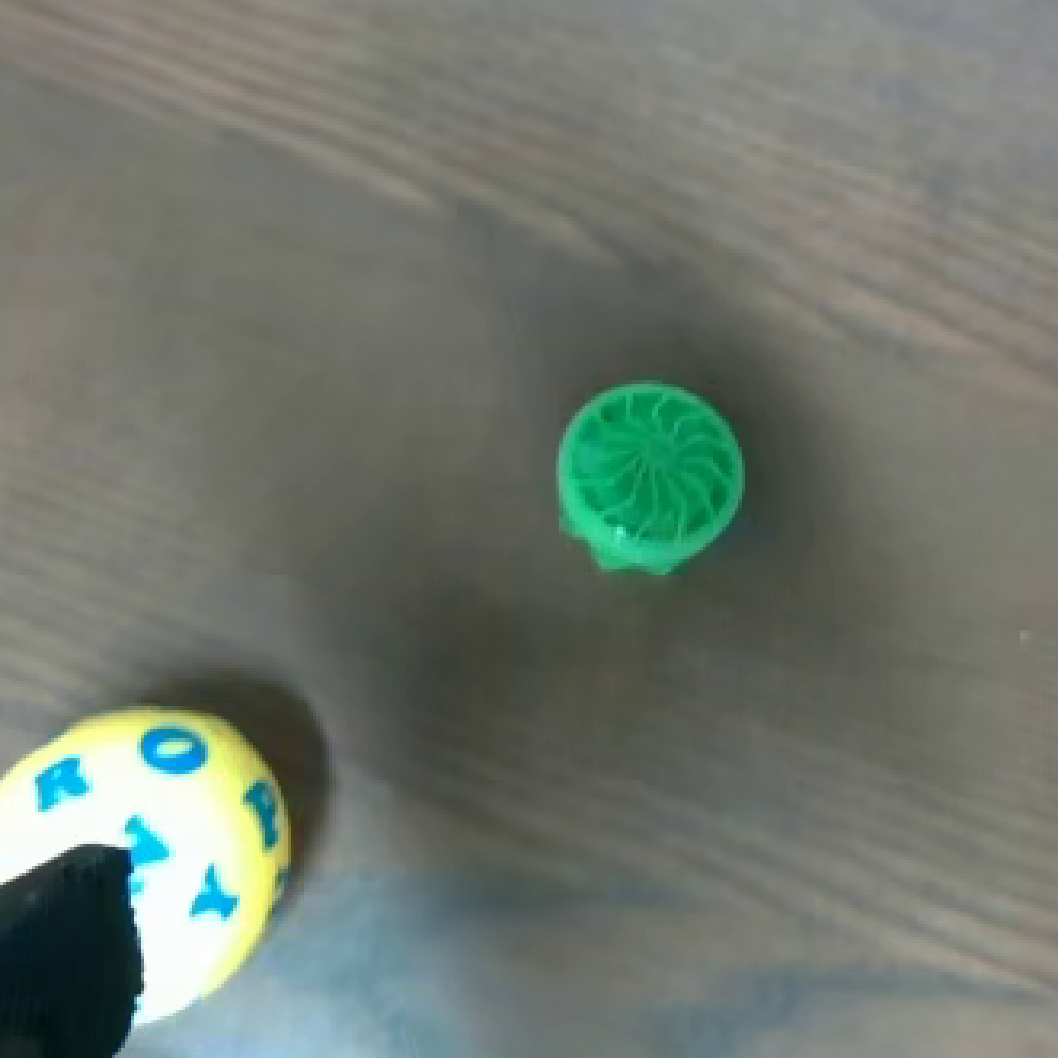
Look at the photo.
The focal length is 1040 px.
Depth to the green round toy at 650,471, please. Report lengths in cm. About 28.6 centimetres.
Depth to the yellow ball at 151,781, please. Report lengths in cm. About 21.2 centimetres.
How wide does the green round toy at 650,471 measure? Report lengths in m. About 0.051 metres.
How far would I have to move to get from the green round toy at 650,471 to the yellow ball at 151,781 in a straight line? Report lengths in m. About 0.145 metres.
